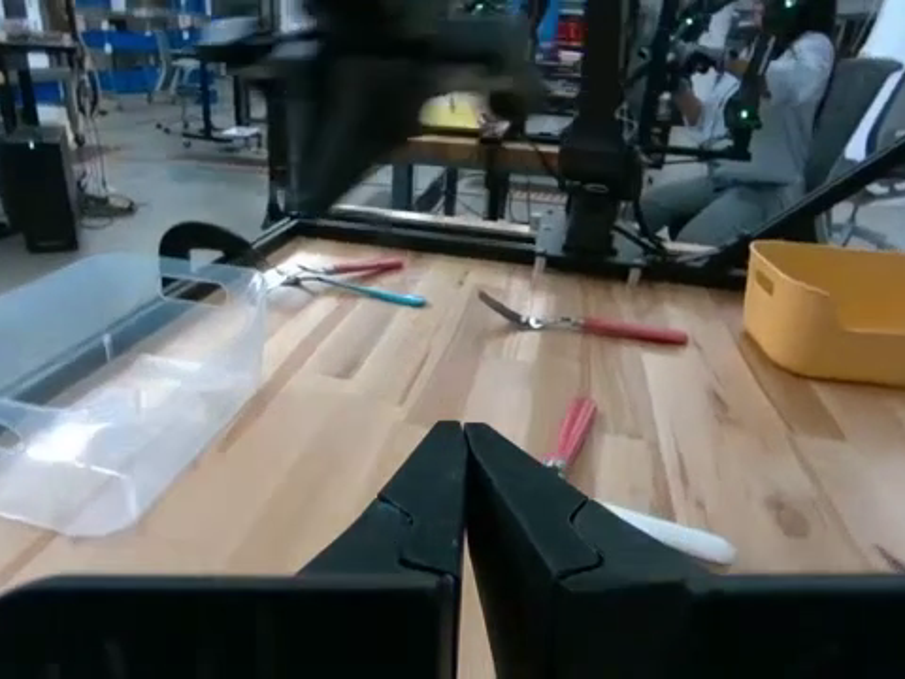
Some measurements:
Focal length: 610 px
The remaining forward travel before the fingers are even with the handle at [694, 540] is 16.9 centimeters.
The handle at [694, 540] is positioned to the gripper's right.
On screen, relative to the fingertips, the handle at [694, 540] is lower.
